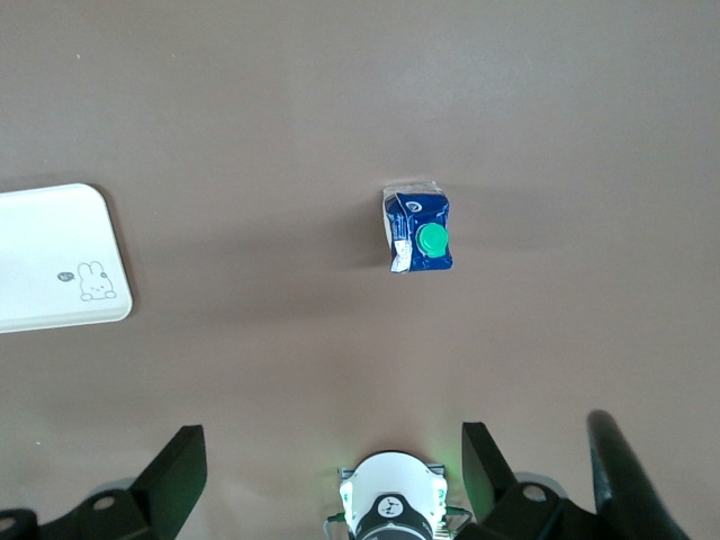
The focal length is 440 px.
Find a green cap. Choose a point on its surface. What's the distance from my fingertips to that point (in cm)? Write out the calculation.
Where the fingertips would meet: pixel (334, 430), depth ≈ 16.4 cm
Green cap: pixel (431, 235), depth ≈ 44.0 cm
Ahead = object depth − fingertip depth = 44.0 − 16.4 = 27.6 cm
Right of the fingertips ≈ 8.0 cm
Down from the fingertips ≈ -9.6 cm
Straight-line distance = √(ahead² + right² + down²) = √(27.6² + 8.0² + (-9.6)²) = 30.3 cm
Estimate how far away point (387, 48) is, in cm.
57.5
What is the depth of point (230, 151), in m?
0.62
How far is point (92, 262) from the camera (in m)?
0.68
